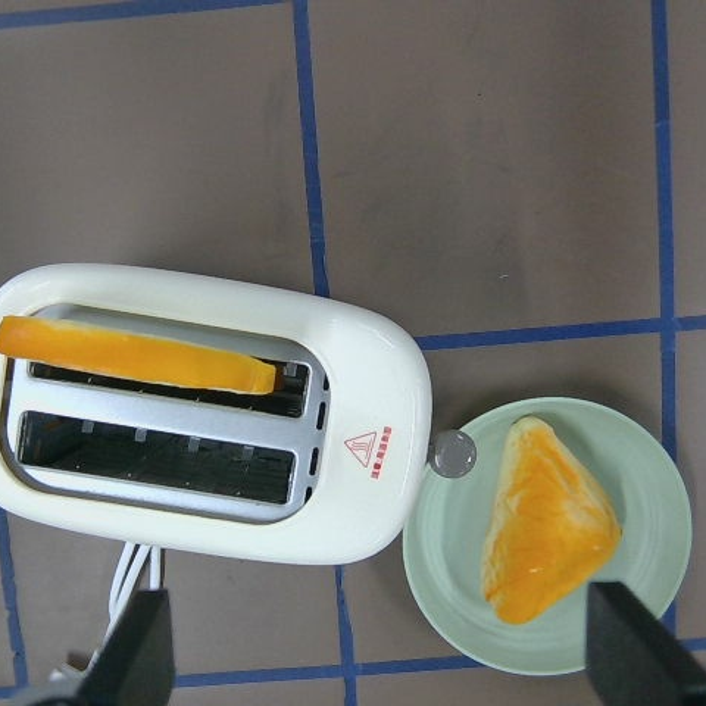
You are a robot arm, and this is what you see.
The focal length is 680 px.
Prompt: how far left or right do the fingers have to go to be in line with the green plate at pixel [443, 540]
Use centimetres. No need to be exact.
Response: Roughly 7cm right for the green plate at pixel [443, 540].

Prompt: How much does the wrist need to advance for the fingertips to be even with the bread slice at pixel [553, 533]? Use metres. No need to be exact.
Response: Around 0.27m to go.

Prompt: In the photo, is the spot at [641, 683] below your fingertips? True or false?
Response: True.

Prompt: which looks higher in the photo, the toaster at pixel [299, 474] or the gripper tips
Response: The toaster at pixel [299, 474] is higher in the photo.

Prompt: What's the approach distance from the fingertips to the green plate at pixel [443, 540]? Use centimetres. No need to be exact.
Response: About 32cm, forward only.

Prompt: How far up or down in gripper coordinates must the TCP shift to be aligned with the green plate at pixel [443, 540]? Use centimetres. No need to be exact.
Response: The TCP, moving up or down in the end effector's frame to center on the green plate at pixel [443, 540], needs to go 11cm down.

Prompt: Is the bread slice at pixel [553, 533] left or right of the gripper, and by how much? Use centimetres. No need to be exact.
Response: 14cm right.

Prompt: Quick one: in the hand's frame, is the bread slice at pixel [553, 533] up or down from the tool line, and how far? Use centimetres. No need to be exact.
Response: For the arm to point straight at the bread slice at pixel [553, 533], its up/down shift in the end effector's frame is 9cm down.

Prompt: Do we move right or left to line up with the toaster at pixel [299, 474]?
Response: My answer: left.

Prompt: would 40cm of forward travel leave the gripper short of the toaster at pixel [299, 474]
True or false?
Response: False.

